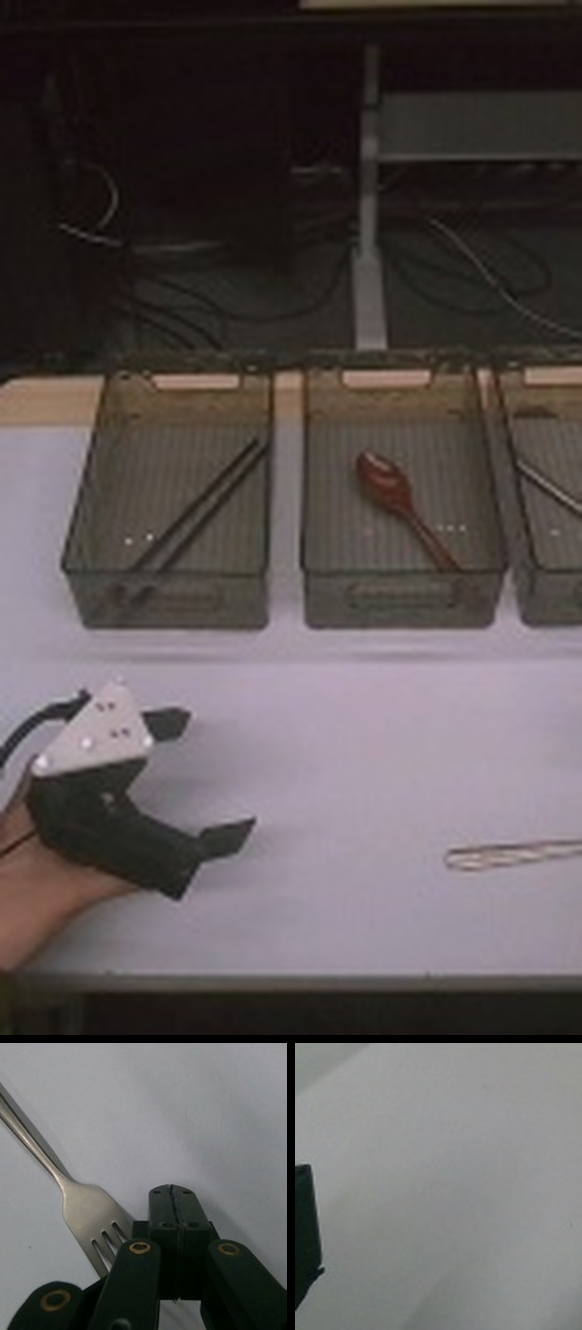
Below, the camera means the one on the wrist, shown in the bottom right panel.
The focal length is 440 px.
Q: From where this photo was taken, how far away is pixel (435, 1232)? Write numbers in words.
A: fifteen centimetres
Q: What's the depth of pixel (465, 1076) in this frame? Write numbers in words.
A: twenty centimetres
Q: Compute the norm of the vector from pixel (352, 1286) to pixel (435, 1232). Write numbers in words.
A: three centimetres
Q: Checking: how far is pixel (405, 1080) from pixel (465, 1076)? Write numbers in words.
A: three centimetres
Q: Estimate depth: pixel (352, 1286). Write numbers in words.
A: fourteen centimetres
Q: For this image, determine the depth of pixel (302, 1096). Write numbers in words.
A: nineteen centimetres
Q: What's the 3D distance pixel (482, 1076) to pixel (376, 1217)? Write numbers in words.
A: eight centimetres
